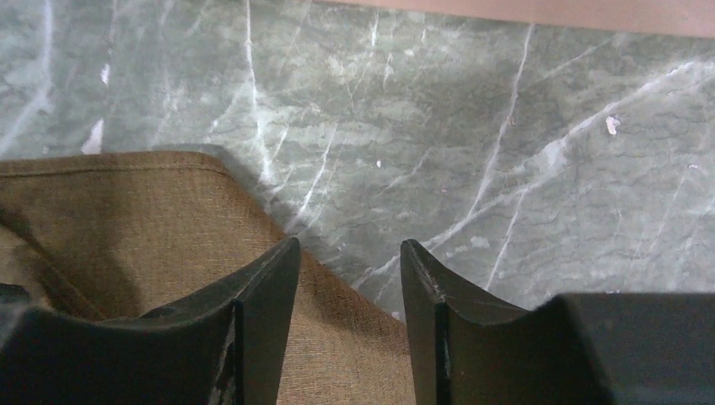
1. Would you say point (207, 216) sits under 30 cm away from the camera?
yes
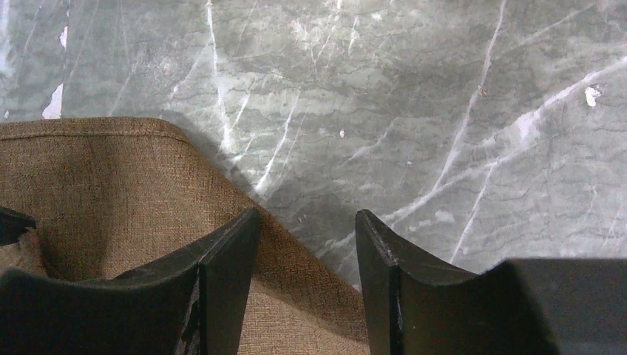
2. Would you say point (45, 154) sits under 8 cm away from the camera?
no
